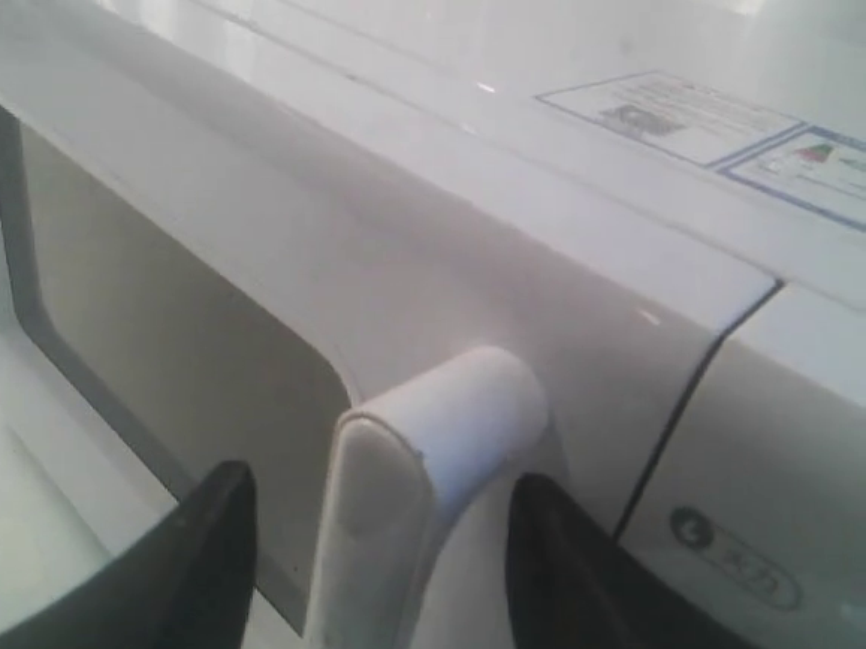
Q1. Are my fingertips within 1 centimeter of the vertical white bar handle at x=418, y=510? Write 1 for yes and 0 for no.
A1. 0

